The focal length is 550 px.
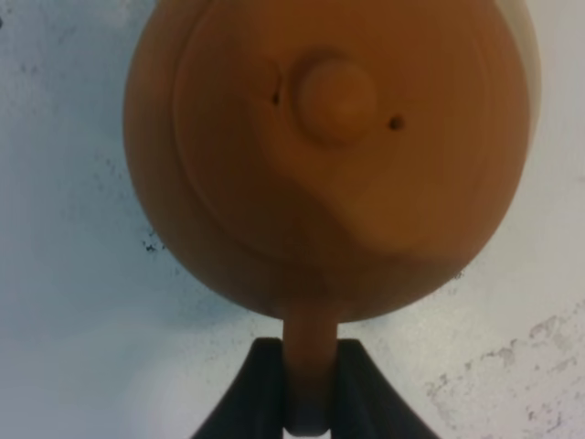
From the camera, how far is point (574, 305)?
0.162 m

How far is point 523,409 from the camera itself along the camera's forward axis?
0.165 metres

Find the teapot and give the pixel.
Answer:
(329, 155)

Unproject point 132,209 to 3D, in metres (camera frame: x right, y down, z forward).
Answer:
(-0.045, -0.002, 0.160)

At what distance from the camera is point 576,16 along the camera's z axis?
6.11 inches

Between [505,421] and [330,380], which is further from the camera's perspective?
[505,421]

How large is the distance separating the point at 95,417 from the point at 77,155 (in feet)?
0.256

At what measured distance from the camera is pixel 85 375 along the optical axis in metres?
0.166

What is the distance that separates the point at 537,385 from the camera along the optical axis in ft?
0.538

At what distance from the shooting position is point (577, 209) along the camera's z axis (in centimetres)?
16.0

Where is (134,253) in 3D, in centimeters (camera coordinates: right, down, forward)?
(-4.5, 1.1, 16.2)

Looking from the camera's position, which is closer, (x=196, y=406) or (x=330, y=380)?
(x=330, y=380)

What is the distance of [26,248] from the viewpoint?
0.535 feet

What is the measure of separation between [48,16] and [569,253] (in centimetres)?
16.0

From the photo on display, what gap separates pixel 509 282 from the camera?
0.162 metres

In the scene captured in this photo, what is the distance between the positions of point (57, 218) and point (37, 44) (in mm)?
48

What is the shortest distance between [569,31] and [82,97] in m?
0.136
